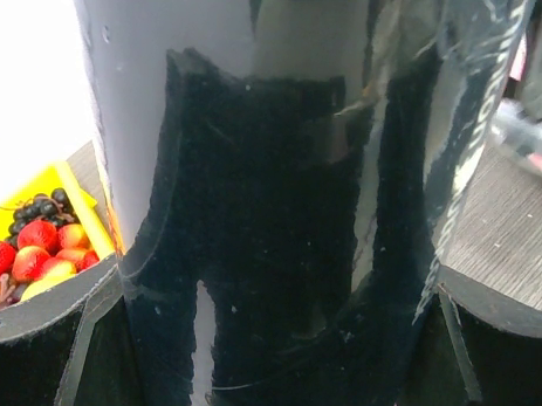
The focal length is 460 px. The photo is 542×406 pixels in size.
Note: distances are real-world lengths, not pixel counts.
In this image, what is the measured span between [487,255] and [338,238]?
1.027 feet

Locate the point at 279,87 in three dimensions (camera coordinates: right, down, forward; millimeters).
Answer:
(1, -14, 54)

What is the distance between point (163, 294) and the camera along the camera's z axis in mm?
79

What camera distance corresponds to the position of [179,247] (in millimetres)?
71

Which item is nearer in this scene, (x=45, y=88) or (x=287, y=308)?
(x=287, y=308)

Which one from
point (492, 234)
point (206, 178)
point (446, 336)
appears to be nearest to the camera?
point (206, 178)

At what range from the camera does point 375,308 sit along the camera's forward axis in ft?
0.251

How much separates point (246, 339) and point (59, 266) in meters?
0.411

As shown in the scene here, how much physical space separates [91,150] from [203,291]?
0.637 metres

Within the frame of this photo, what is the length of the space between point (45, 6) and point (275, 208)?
65.1cm

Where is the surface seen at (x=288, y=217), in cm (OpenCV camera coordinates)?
(0.2, 0.2, 6.3)

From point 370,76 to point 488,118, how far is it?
24 mm

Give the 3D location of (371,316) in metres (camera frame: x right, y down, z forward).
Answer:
(0.017, 0.019, 0.077)

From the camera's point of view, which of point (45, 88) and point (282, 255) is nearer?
point (282, 255)

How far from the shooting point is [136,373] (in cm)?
11.1

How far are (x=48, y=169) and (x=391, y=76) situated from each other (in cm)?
57.6

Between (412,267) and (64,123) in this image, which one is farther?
(64,123)

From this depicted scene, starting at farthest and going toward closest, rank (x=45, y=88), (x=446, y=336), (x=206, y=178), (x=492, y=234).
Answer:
(x=45, y=88) > (x=492, y=234) > (x=446, y=336) > (x=206, y=178)

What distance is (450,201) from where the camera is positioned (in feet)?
0.238

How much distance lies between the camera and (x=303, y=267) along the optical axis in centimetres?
6.8

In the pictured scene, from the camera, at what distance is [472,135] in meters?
0.065

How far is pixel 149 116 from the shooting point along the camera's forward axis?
61 mm

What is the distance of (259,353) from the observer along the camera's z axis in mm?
78
